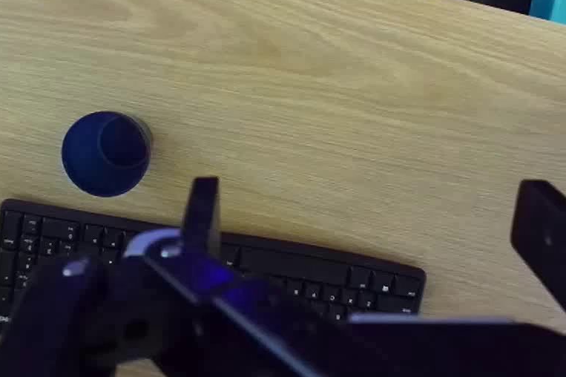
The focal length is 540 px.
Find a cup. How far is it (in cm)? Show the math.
Location: (106, 155)
Edge pixels: (61, 154), (150, 154)
Span in pixels = 150 - 61 = 89 px
True span ≈ 8.6 cm
Distance = focal length * true span / span in pixels = 540 * 8.6 / 89 = 52.2 cm
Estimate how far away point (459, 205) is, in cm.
58.6
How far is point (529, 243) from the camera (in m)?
0.153
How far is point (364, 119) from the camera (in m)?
0.567
